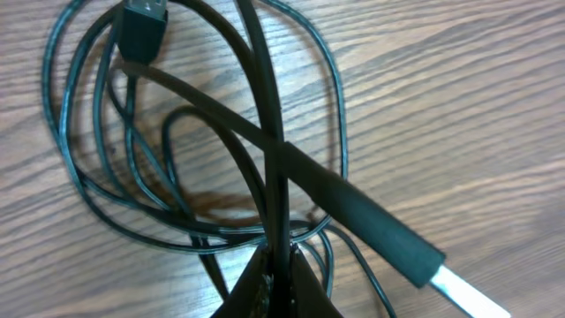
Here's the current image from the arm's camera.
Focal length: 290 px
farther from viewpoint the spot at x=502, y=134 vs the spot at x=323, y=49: the spot at x=502, y=134
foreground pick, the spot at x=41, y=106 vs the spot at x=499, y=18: the spot at x=41, y=106
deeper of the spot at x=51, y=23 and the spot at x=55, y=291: the spot at x=55, y=291
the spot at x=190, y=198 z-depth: 18cm
